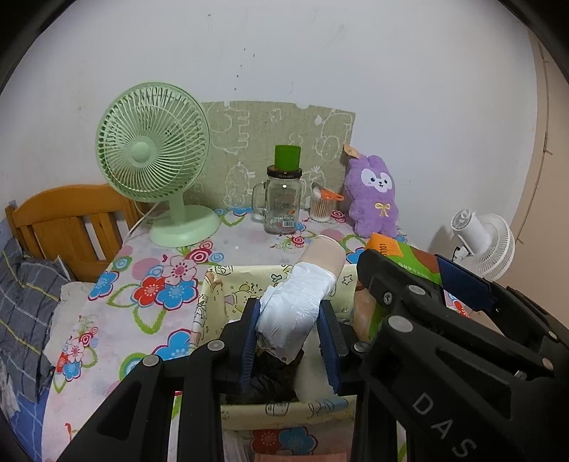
Of the surface at [373, 230] and the open yellow fabric box at [210, 305], which sits deeper in the scene? (Use can't see it if it's out of view.)
surface at [373, 230]
How far are the surface at [253, 328] and the green fan at [156, 166] from each other (metres)? Round it. (Use can't see it if it's out of view.)
0.31
